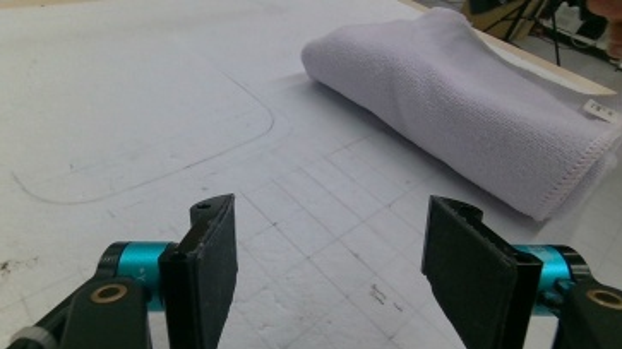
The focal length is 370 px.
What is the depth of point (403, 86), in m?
0.22
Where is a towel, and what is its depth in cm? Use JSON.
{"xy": [463, 112], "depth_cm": 20.5}
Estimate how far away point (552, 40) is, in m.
2.63
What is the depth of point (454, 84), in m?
0.21
